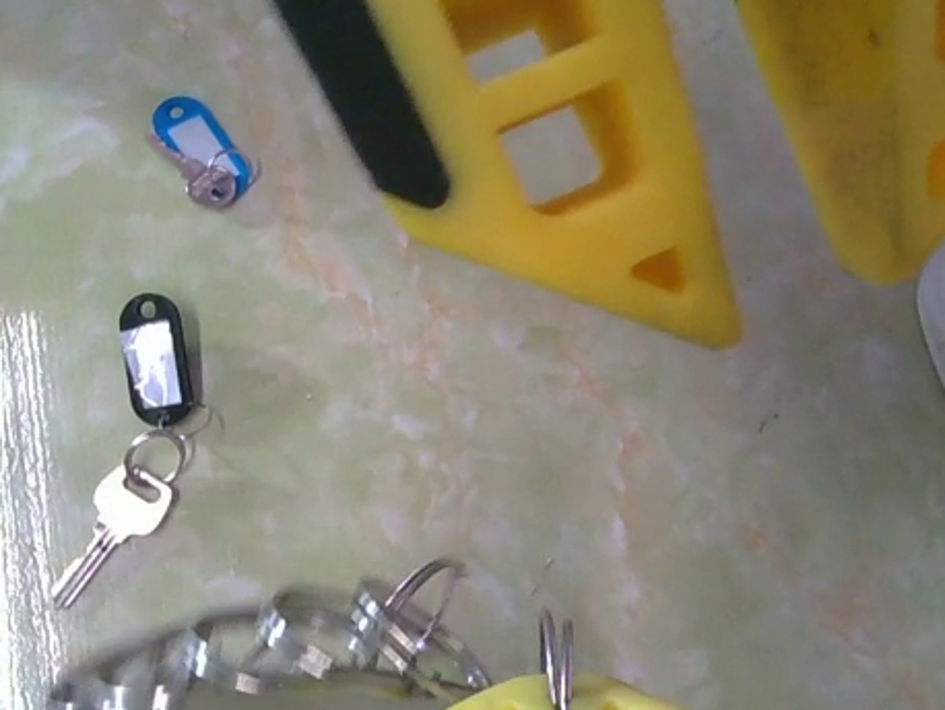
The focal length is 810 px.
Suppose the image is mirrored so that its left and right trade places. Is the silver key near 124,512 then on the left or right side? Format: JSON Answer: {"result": "right"}
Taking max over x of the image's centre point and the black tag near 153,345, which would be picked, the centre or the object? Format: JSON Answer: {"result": "the centre"}
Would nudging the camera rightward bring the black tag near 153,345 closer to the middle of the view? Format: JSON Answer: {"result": "no"}
